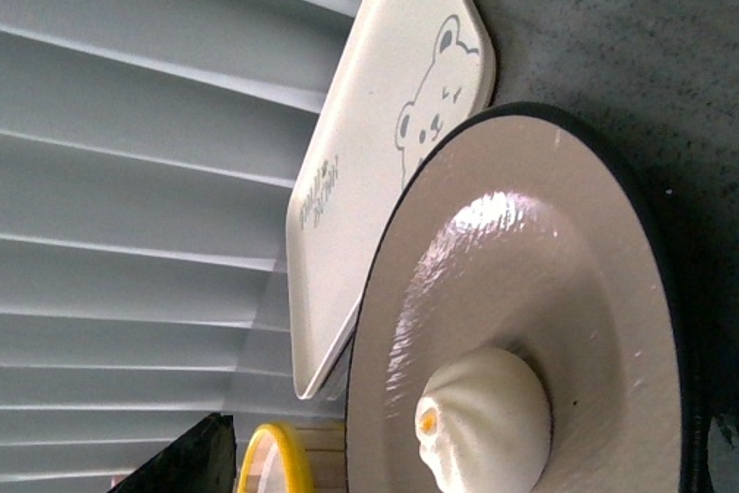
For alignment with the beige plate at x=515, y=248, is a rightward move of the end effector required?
Yep.
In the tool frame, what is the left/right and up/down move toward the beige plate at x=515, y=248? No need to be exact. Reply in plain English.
You'd move 1 inch right and 1 inch down.
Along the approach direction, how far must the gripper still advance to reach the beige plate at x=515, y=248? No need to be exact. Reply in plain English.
5 inches forward.
